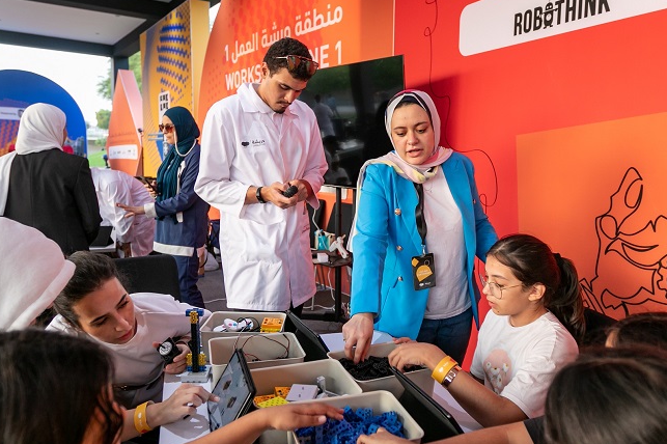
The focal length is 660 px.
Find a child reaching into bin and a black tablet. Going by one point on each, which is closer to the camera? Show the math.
Child reaching into bin: pixel (512, 334), depth ≈ 192.6 cm
Black tablet: pixel (231, 392), depth ≈ 159.9 cm
Comparison: 159.9 < 192.6
Answer: black tablet
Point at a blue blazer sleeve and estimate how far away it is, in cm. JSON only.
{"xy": [370, 242], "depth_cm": 219.6}
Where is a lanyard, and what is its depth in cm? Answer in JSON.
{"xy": [421, 217], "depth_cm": 224.5}
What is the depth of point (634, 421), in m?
0.937
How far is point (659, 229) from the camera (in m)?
2.262
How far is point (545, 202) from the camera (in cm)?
271.3
